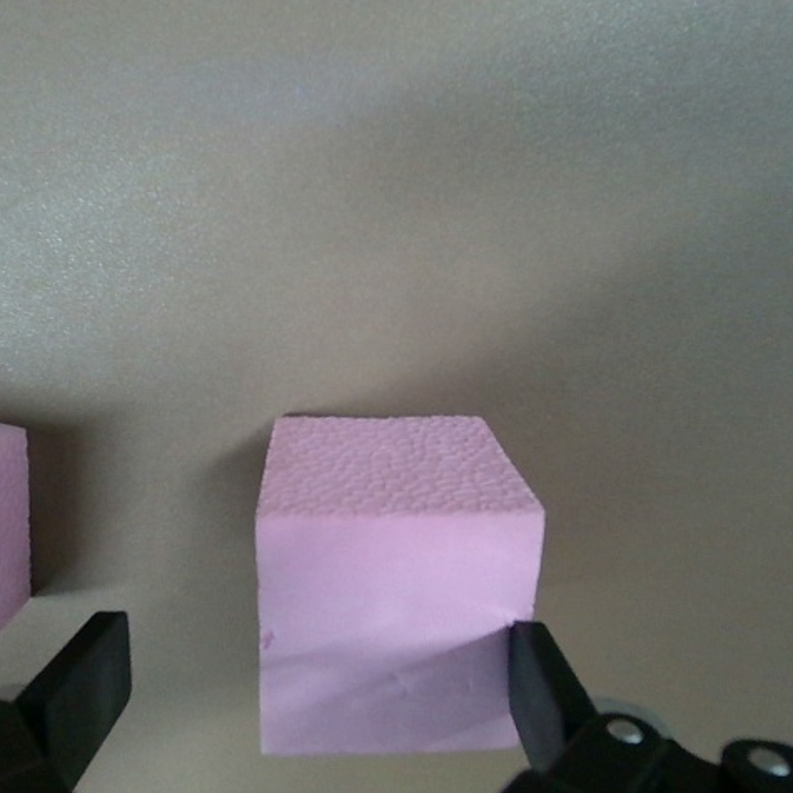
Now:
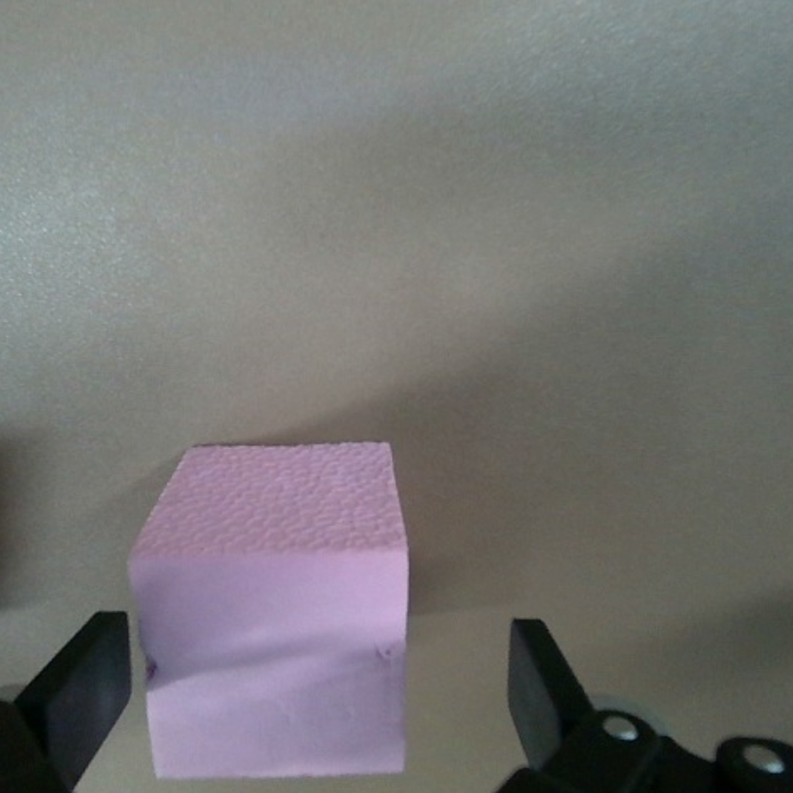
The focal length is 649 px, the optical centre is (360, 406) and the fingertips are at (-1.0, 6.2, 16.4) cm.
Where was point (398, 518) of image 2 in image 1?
[522, 484]
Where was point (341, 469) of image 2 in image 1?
[443, 440]
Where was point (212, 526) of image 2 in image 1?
[334, 489]
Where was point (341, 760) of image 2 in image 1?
[455, 735]
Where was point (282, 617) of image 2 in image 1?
[412, 582]
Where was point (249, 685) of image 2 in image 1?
[369, 655]
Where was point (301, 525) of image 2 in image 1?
[425, 489]
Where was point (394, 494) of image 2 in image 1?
[508, 462]
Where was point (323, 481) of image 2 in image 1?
[429, 450]
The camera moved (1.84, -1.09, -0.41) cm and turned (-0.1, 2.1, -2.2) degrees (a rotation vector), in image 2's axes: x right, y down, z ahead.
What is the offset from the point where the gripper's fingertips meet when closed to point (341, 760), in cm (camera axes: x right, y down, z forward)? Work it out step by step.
Match in image 1: (455, 735)
Lens distortion: small
Without the rotation = (455, 735) rotated by (0.1, -2.1, 2.2) degrees = (418, 735)
Parallax in x = 418 - 341 = 77 px
Pixels from centre = 418 - 360 = 58 px
Depth = (focal length * move right - pixels from centre * move ahead) / parallax = (649 * 1.84 - 58 * (-0.41)) / 77 = (1194.16 - (-23.78)) / 77 = 1217.94 / 77 = 15.8 cm
Right of the camera = (x - centre x) * depth / focal length = (341 - 360) * 15.8 / 649 = -0.5 cm
Down from the camera = (y - centre y) * depth / focal length = (760 - 406) * 15.8 / 649 = 8.6 cm
Offset = (right, down, depth) - fingertips = (-0.5, 8.6, 15.8) - (-1.0, 6.2, 16.4) = (0.5, 2.4, -0.6) cm
Would closing now pinch that exact spot? no
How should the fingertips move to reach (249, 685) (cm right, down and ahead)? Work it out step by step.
Match in image 1: (369, 655)
Lens distortion: small
Without the rotation = (369, 655) rotated by (0.1, -2.1, 2.2) degrees = (336, 654)
Parallax in x = 336 - 249 = 87 px
Pixels from centre = 336 - 360 = -24 px
Depth = (focal length * move right - pixels from centre * move ahead) / parallax = (649 * 1.84 - (-24) * (-0.41)) / 87 = (1194.16 - 9.84) / 87 = 1184.32 / 87 = 13.6 cm
Right of the camera = (x - centre x) * depth / focal length = (249 - 360) * 13.6 / 649 = -2.3 cm
Down from the camera = (y - centre y) * depth / focal length = (685 - 406) * 13.6 / 649 = 5.8 cm
Offset = (right, down, depth) - fingertips = (-2.3, 5.8, 13.6) - (-1.0, 6.2, 16.4) = (-1.3, -0.4, -2.8) cm
Would closing now pinch that exact spot? maybe
